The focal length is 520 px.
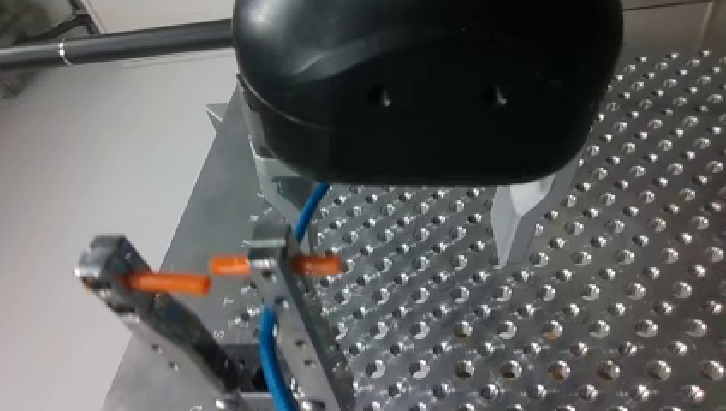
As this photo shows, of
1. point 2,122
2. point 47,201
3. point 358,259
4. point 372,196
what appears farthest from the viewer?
point 2,122

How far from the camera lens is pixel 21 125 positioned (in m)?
1.80

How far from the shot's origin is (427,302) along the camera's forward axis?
25.9 centimetres

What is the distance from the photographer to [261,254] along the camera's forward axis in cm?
7.5

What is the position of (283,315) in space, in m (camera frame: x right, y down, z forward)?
(-0.014, 0.016, 0.084)

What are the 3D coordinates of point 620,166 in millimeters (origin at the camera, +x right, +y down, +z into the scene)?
(145, -29, 299)

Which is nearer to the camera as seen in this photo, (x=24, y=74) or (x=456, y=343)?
(x=456, y=343)

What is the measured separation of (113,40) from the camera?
0.58 meters

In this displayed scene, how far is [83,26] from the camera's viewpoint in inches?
80.19

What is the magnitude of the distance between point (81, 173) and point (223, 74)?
559 mm

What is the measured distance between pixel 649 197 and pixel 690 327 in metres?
0.08

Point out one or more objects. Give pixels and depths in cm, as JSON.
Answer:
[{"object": "clip", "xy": [273, 257], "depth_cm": 7.4}]

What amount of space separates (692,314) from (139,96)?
1.86 metres

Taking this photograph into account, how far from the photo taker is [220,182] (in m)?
0.35

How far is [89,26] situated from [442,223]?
2.19 meters

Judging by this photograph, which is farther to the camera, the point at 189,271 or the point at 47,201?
the point at 47,201

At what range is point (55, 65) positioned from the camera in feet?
2.00

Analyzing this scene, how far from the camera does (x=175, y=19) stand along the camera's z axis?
1756 millimetres
